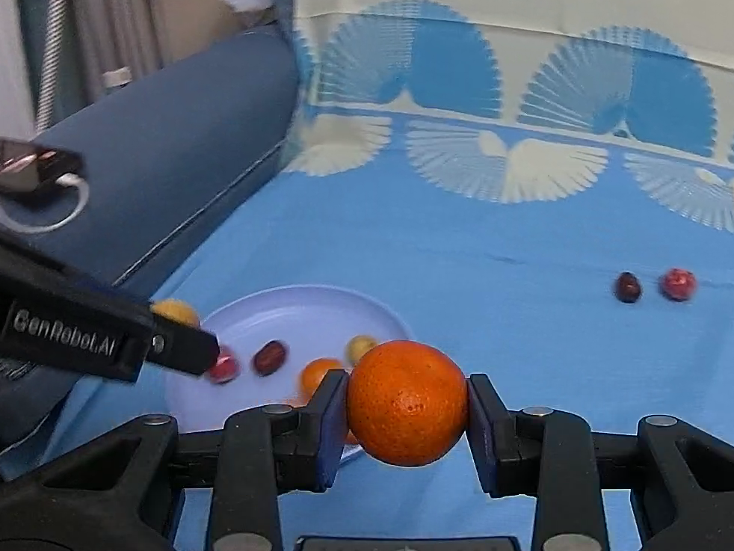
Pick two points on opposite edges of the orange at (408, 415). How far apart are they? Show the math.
Real size ≈ 3.2 cm
Endpoints: (408, 341), (408, 466)
Apparent size = 466 - 341 = 125 px
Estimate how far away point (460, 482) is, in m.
0.350
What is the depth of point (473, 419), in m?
0.123
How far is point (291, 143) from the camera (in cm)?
78.4
